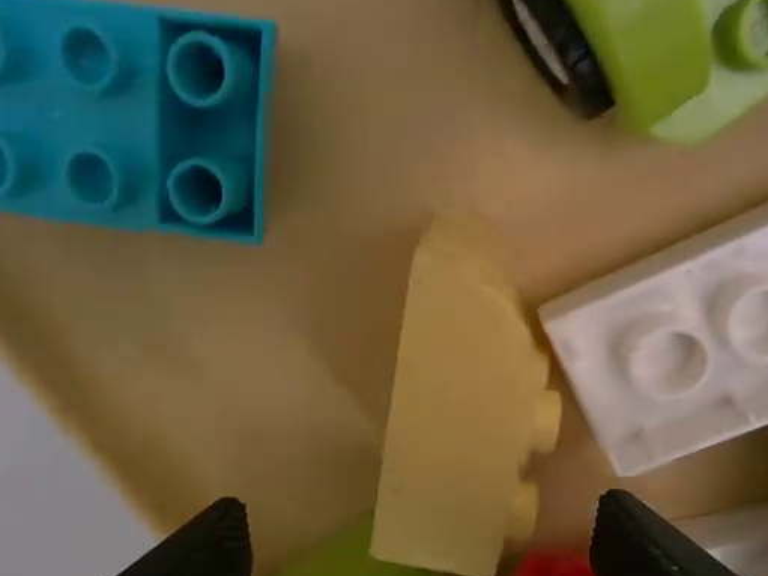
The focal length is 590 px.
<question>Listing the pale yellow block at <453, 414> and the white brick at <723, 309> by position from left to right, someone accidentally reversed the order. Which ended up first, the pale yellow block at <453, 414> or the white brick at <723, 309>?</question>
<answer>The white brick</answer>
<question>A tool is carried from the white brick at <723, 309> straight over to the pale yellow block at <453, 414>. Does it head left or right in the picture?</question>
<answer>Left</answer>
